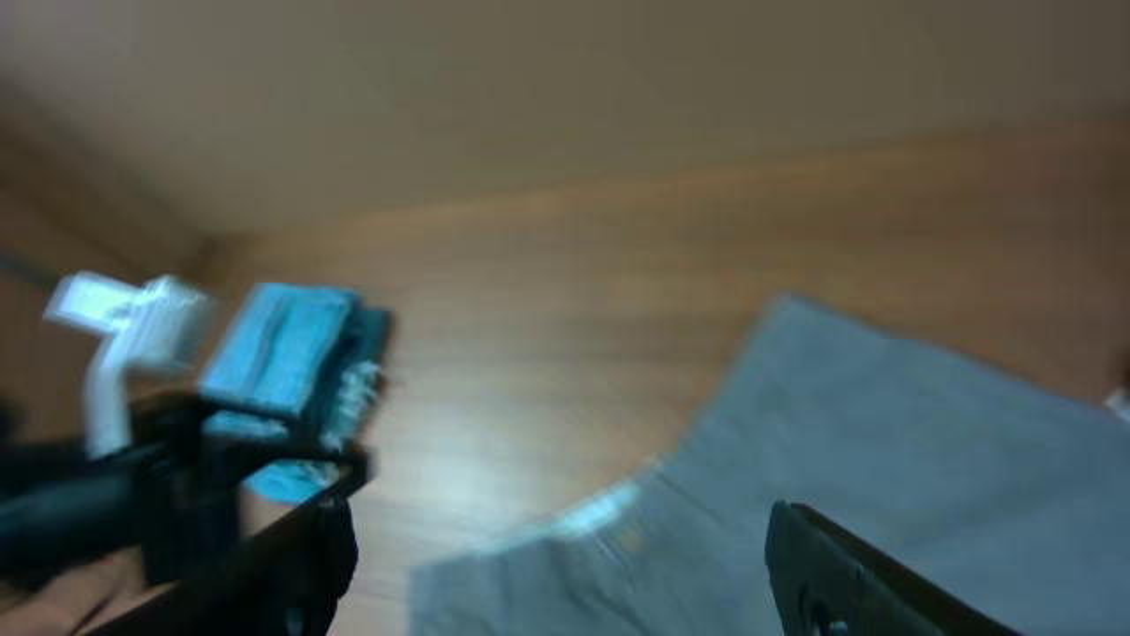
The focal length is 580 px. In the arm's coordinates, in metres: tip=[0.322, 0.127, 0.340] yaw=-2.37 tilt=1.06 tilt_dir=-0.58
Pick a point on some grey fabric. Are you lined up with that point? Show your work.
Grey fabric: at (959, 465)
Spot straight below the gripper: below the image
Gap right in the image ~ 0.149 m
Gap up in the image ~ 0.107 m
Image right, in the arm's axes = (cos(yaw), sin(yaw)) = (cos(-2.37), sin(-2.37)) = (-0.717, -0.697)
Image up, in the arm's axes = (-sin(yaw), cos(yaw)) = (0.697, -0.717)
Move = gap right * image right + gap up * image up = 0.149 * (-0.717, -0.697) + 0.107 * (0.697, -0.717) = (-0.032, -0.181) m
New position = tip + move = (0.322, 0.127) + (-0.032, -0.181) = (0.290, -0.054) m
Distance to move = sqrt((-0.032)**2 + (-0.181)**2) = 0.184 m
Lined up (within 0.02 m)? 0.184 >= 0.02, so no
